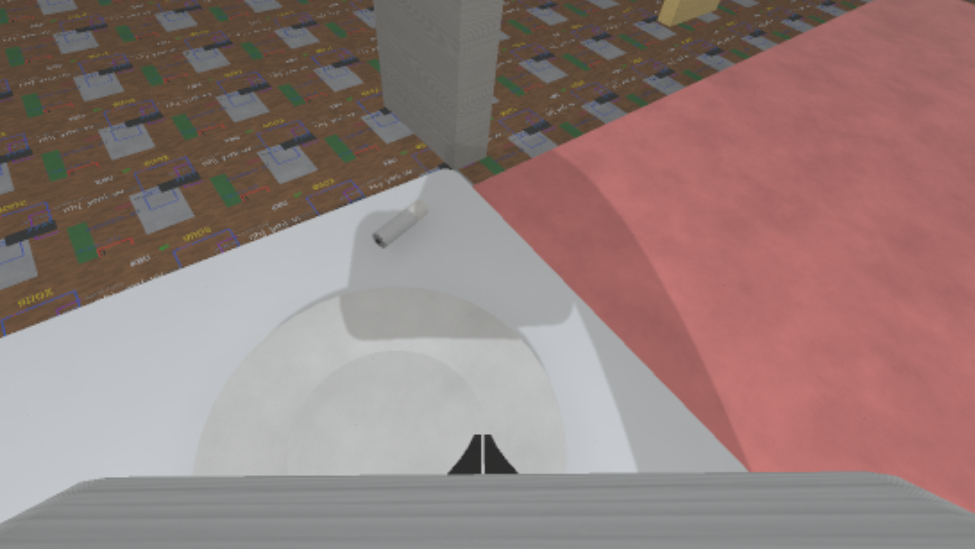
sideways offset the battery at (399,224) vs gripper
Left 64 mm.

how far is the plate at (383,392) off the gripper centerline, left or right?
Left 61 mm.

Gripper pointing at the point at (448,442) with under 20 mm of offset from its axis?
No.

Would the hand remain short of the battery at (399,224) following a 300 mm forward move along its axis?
No.

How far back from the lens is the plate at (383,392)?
277 mm.

